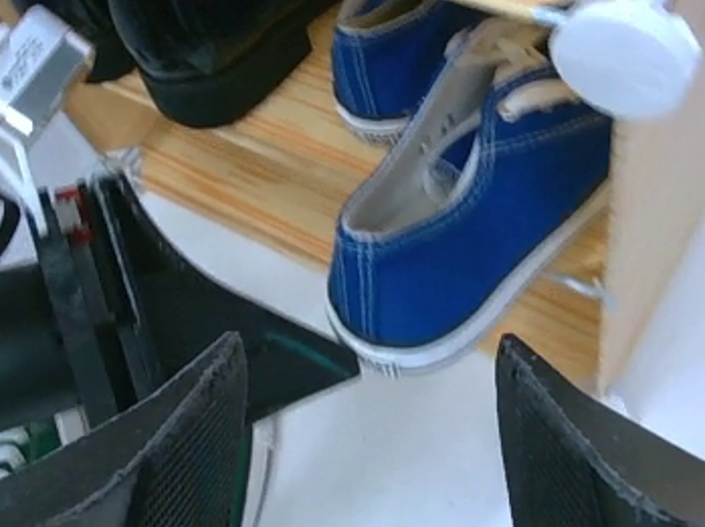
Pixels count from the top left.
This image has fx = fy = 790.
Would sliding the black shoe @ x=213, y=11 leftward in the image start closing the horizontal gap to the white round corner connector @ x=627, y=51?
Answer: no
From the point of view of a person staring straight into this camera, is the blue sneaker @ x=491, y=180 toward their right or left?
Answer: left
If a cloth is pulled across the picture starting from the left edge, which gets covered first: the white round corner connector or the blue sneaker?
Answer: the blue sneaker
If a depth image from this camera shows near things brighter, would the blue sneaker appear darker than the white round corner connector?
Answer: yes
From the camera's view, is it false that the black shoe is to the left of the gripper?
Answer: no
If a photographer sorted just the blue sneaker and the white round corner connector into near and far layers, would the white round corner connector go in the foreground or the background?
Answer: the foreground
